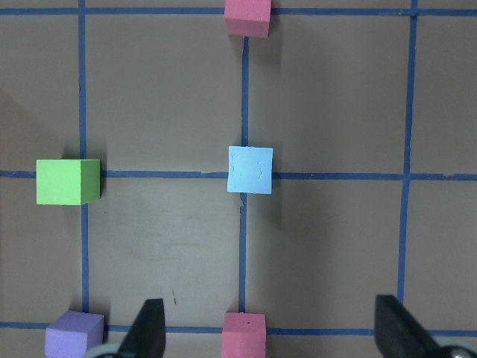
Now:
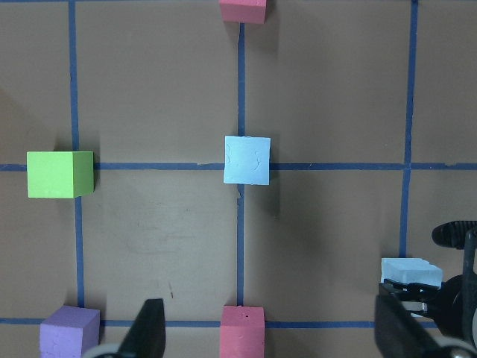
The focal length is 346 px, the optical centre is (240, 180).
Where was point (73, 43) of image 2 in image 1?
[82, 55]
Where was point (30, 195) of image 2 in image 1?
[38, 202]
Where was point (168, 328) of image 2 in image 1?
[171, 333]
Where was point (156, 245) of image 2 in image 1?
[160, 252]
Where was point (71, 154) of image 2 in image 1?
[78, 161]
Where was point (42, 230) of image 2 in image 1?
[49, 236]
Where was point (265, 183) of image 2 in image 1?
[267, 192]
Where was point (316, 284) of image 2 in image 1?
[317, 292]
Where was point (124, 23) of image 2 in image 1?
[132, 36]
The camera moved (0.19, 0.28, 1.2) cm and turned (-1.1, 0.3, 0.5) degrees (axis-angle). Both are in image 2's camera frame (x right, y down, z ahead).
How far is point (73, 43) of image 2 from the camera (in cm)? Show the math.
In image 1: (82, 55)
Lens distortion: small
With the camera's turn undone = (82, 55) rotated by (1.1, -0.3, -0.5) degrees = (78, 49)
Shift in y = 49 - 43 = 6 px, too small to triangulate
Depth ~ 48.9 cm
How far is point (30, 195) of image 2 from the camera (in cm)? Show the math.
In image 1: (38, 202)
Lens distortion: small
With the camera's turn undone = (38, 202) rotated by (1.1, -0.3, -0.5) degrees = (36, 197)
Shift in x = 36 - 30 = 6 px, too small to triangulate
Depth ~ 44.7 cm
